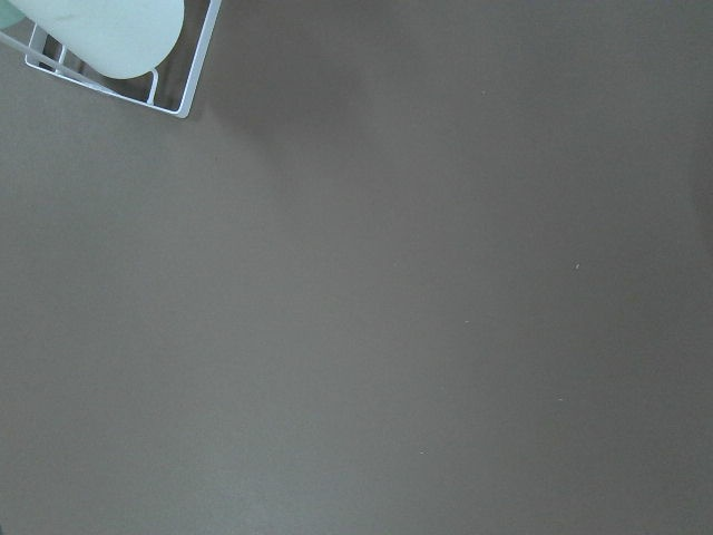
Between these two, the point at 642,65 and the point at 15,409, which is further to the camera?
the point at 15,409

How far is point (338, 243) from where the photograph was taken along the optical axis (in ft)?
1.302

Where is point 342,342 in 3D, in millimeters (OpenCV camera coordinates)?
(-11, 56, 401)

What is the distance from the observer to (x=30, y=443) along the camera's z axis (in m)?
0.428

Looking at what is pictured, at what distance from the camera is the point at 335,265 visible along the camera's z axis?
1.306 ft

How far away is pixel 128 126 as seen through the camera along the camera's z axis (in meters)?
0.406

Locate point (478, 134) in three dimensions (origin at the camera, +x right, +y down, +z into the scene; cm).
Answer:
(9.0, -10.1, 38.4)

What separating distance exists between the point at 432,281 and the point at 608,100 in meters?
0.182

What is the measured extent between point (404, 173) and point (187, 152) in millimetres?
169

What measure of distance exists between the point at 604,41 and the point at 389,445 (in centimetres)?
33.8

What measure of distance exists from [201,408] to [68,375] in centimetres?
11.4

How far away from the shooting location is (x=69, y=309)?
0.419 m

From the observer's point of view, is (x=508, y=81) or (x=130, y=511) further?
(x=130, y=511)

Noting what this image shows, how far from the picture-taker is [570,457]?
0.391 m

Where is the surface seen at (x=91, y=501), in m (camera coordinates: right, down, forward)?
(-0.219, 0.190, 0.426)

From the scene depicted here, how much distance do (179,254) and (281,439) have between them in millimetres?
166

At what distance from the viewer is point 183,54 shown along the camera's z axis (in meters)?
0.397

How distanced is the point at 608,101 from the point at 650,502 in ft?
0.979

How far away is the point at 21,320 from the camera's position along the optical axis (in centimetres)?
42.3

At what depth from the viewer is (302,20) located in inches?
15.35

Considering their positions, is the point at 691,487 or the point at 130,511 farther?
the point at 130,511
